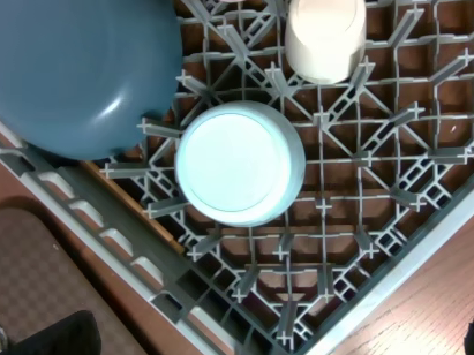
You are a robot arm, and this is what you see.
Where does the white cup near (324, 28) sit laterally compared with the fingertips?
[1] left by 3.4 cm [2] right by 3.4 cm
2
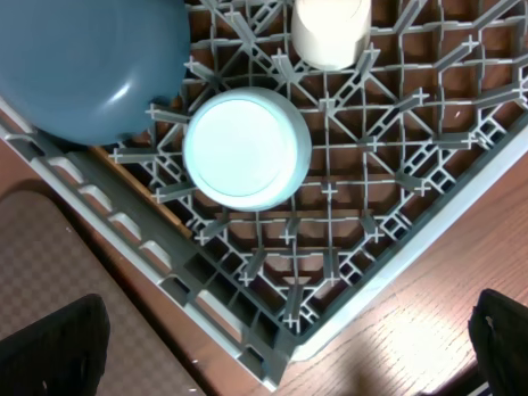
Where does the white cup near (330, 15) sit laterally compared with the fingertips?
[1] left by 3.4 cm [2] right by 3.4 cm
2
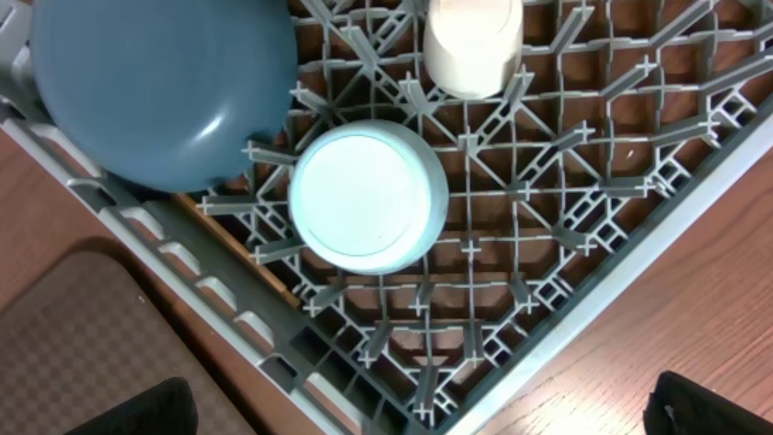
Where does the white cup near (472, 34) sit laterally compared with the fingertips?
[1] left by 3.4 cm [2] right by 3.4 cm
2
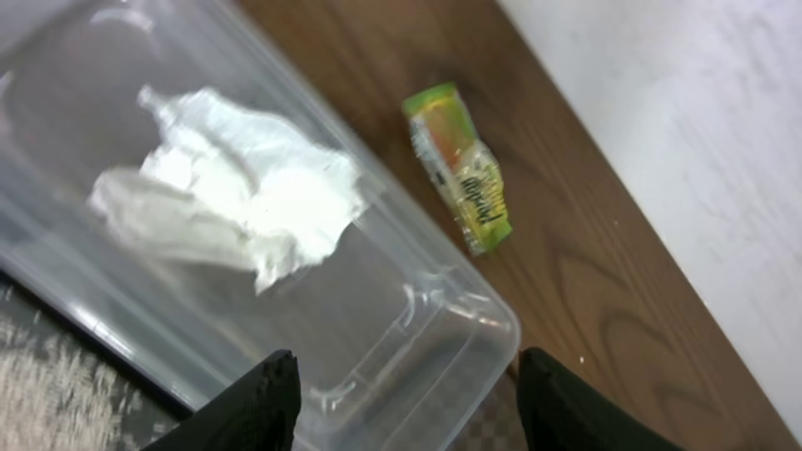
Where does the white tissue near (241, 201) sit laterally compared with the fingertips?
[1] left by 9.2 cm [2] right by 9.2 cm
1
